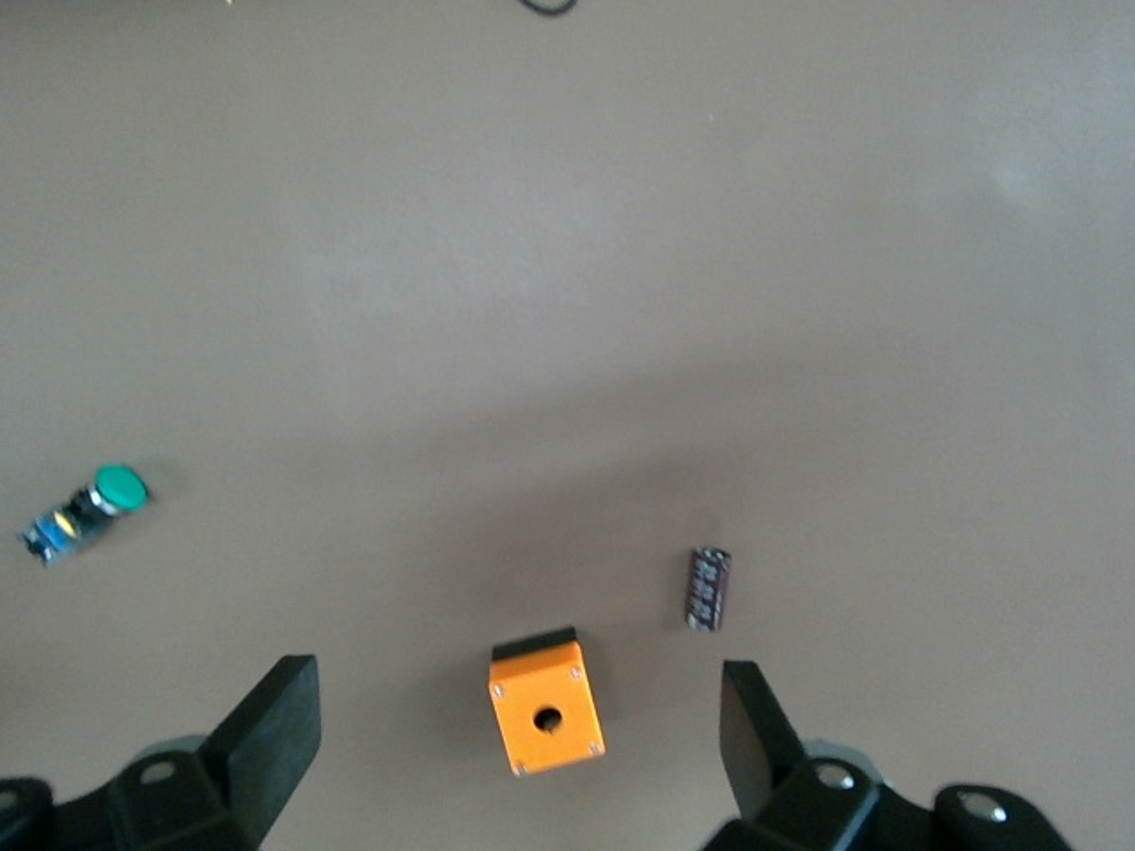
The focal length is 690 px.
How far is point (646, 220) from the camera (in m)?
0.521
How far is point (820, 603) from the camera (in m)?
0.585
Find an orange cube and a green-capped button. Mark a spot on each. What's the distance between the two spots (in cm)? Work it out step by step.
Orange cube: at (545, 706), depth ≈ 50.8 cm
Green-capped button: at (89, 504), depth ≈ 49.1 cm
Offset in the image plane ≈ 36.2 cm
Depth offset = 50.8 - 49.1 = 1.7 cm
Total distance = sqrt(offset in the image plane^2 + depth offset^2) = sqrt(36.2^2 + 1.7^2) = 36.2 cm
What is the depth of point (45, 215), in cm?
48.5
